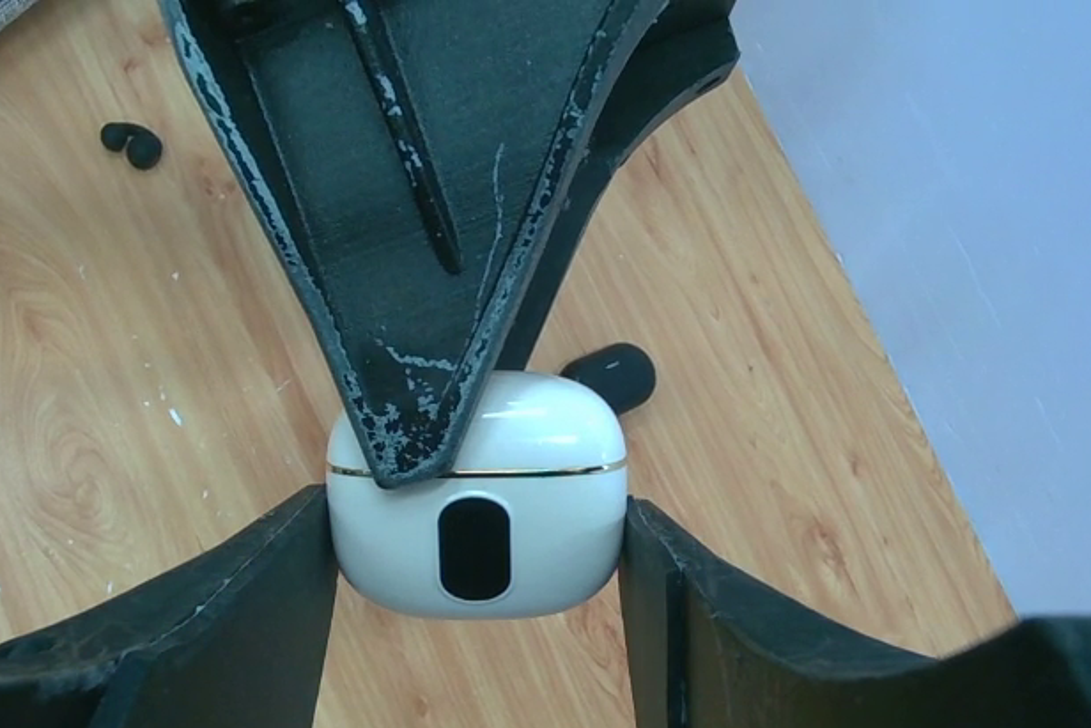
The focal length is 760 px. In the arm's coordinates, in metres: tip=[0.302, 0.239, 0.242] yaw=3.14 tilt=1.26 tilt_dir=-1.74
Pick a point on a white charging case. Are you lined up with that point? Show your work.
White charging case: at (486, 544)
Going straight down, the gripper lands at: (477, 512)
Gap right in the picture ≈ -0.007 m
Gap up in the picture ≈ -0.010 m
Picture right, in the arm's axes = (cos(yaw), sin(yaw)) = (cos(3.14), sin(3.14)) = (-1.000, 0.002)
Picture up, in the arm's axes = (-sin(yaw), cos(yaw)) = (-0.002, -1.000)
Move = gap right × picture right + gap up × picture up = -0.007 × (-1.000, 0.002) + (-0.010) × (-0.002, -1.000) = (0.007, 0.010) m
New position = tip + move = (0.302, 0.239) + (0.007, 0.010) = (0.309, 0.249) m
Length of the move = √(0.007² + 0.010²) = 0.012 m
Lined up (within 0.02 m)? 0.012 < 0.02, so yes
